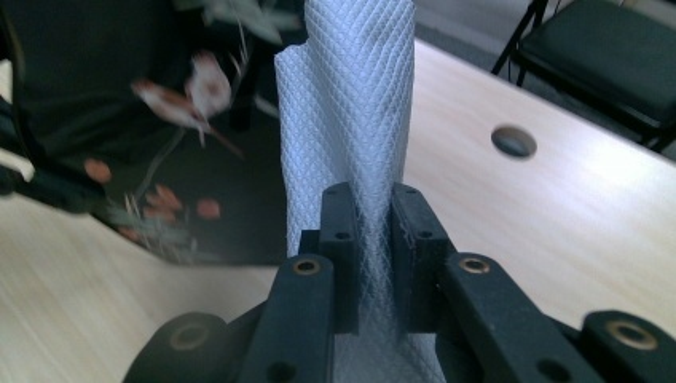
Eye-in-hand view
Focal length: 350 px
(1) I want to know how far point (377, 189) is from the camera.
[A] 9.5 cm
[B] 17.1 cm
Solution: [A]
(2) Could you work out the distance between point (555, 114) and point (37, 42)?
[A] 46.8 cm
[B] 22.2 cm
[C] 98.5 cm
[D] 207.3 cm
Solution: [A]
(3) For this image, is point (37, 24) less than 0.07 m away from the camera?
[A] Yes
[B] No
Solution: [B]
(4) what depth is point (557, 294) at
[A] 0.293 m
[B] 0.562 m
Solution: [A]
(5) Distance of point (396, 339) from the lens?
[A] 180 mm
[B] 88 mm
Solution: [B]
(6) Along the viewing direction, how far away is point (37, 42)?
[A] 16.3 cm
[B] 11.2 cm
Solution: [A]
